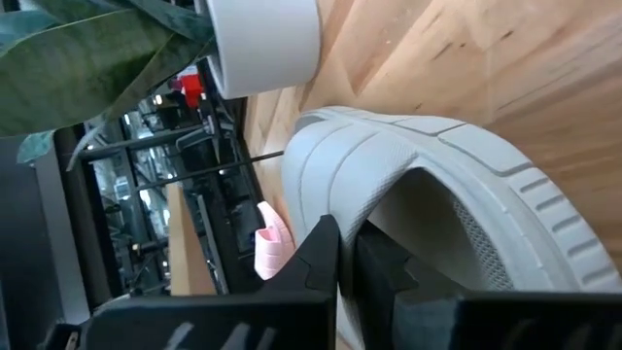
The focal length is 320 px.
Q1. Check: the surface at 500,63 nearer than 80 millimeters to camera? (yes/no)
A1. no

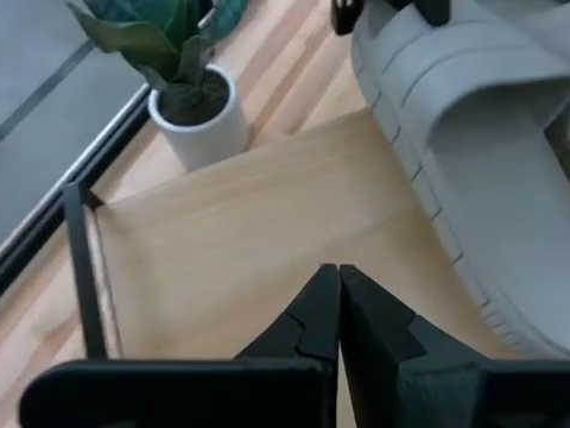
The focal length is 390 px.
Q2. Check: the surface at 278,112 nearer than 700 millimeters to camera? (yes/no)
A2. yes

